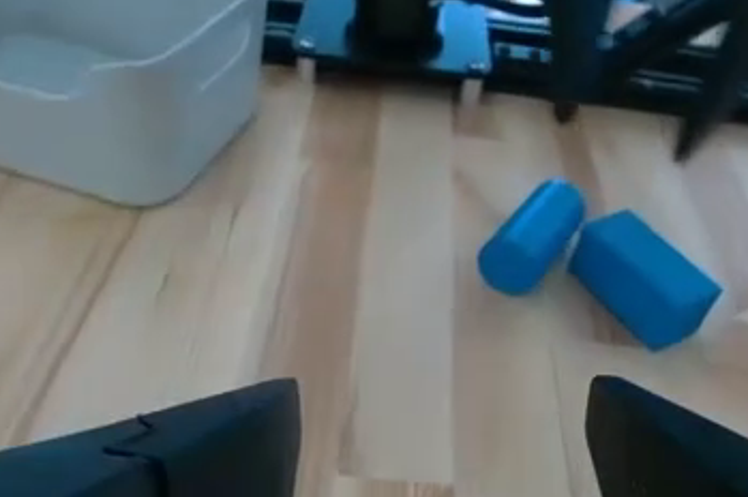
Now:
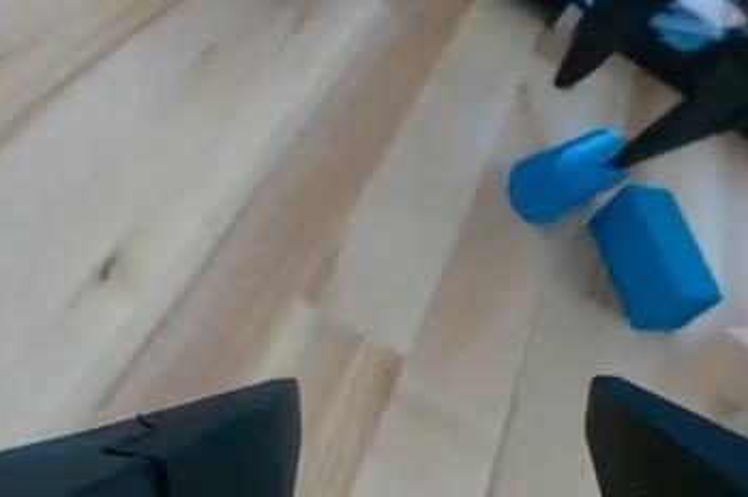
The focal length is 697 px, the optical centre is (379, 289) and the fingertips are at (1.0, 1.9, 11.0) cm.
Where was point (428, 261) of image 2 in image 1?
[437, 378]
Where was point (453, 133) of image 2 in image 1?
[412, 246]
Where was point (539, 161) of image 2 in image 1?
[501, 236]
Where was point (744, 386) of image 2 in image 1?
out of view
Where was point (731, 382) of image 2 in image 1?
out of view
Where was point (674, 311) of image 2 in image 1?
[681, 322]
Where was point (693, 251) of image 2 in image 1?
[673, 256]
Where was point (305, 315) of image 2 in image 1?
[345, 486]
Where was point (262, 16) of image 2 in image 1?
[202, 222]
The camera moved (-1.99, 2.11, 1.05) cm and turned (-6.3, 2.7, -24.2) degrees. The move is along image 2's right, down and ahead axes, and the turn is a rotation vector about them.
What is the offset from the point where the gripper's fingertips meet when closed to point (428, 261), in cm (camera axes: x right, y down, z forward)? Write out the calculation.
Same point in image 1: (437, 378)
Lens distortion: small
Without the rotation = (437, 378) rotated by (6.3, -2.7, 24.2) degrees = (379, 312)
Disparity in y = 312 - 261 = 51 px
Pixels from centre = 312 - 289 = 23 px
Depth = (focal length × move down - pixels from centre × move ahead) / disparity = (697 × 2.11 - 23 × 1.05) / 51 = (1470.67 - 24.15) / 51 = 1446.52 / 51 = 28.4 cm
Right of the camera = (x - centre x) × depth / focal length = (428 - 379) × 28.4 / 697 = 2.0 cm
Down from the camera = (y - centre y) × depth / focal length = (261 - 289) × 28.4 / 697 = -1.1 cm
From the fingertips = (right, down, depth) - fingertips = (2.0, -1.1, 28.4) - (1.0, 1.9, 11.0) = (1.0, -3.0, 17.4) cm
Between the fingers? no
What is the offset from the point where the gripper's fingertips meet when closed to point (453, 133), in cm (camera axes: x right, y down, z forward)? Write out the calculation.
Same point in image 1: (412, 246)
Lens distortion: small
Without the rotation = (412, 246) rotated by (6.3, -2.7, 24.2) degrees = (411, 181)
Disparity in y = 181 - 133 = 48 px
Pixels from centre = 181 - 289 = -108 px
Depth = (focal length × move down - pixels from centre × move ahead) / disparity = (697 × 2.11 - (-108) × 1.05) / 48 = (1470.67 - (-113.4)) / 48 = 1584.07 / 48 = 33.0 cm
Right of the camera = (x - centre x) × depth / focal length = (453 - 379) × 33.0 / 697 = 3.5 cm
Down from the camera = (y - centre y) × depth / focal length = (133 - 289) × 33.0 / 697 = -7.4 cm
From the fingertips = (right, down, depth) - fingertips = (3.5, -7.4, 33.0) - (1.0, 1.9, 11.0) = (2.5, -9.3, 22.0) cm
Between the fingers? no
